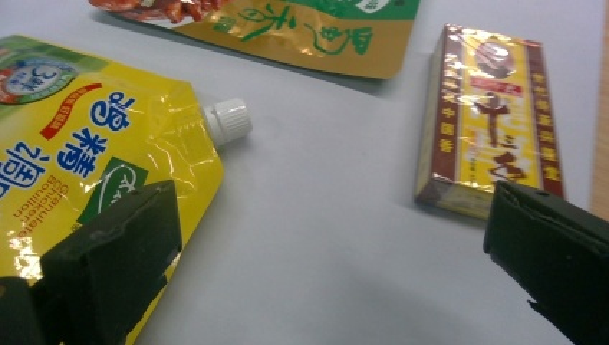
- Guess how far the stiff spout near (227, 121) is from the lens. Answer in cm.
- 16 centimetres.
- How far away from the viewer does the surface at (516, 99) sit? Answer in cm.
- Close to 16 centimetres.
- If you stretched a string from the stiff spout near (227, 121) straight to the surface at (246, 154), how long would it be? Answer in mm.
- Best guess: 21 millimetres.
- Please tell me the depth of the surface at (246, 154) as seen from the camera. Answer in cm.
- About 17 centimetres from the camera.
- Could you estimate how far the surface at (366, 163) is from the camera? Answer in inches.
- I'd estimate 7 inches.
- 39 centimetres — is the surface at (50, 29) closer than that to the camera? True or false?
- true
